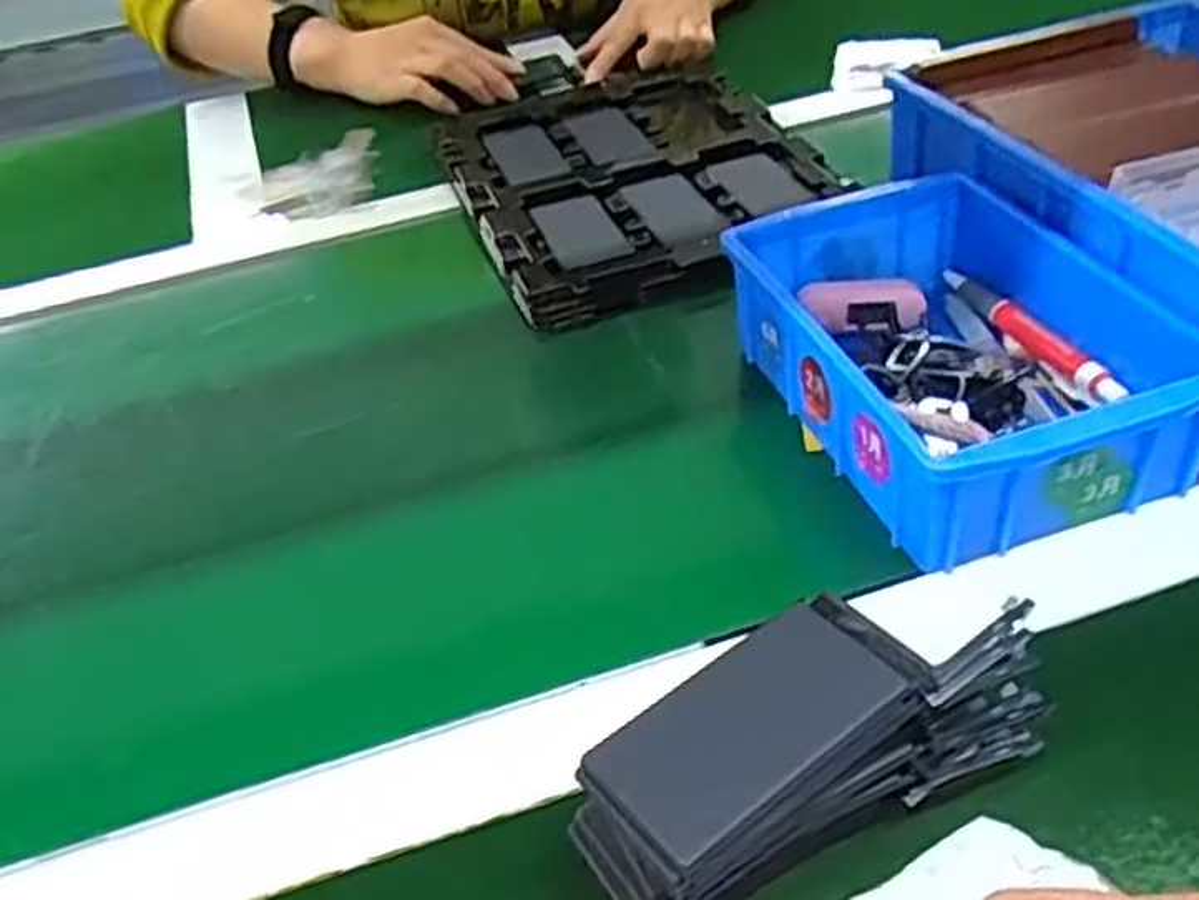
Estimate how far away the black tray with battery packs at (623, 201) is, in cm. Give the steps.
Opposite edges: (491, 267), (822, 155)
Real size ≈ 22.9 cm
Size in pixels = √((822 - 491)² + (267 - 155)²) = 349 px
Focal length ≈ 1080 px
Distance from the camera = focal length × real size / size in pixels = 1080 × 22.9 / 349 = 70.9 cm
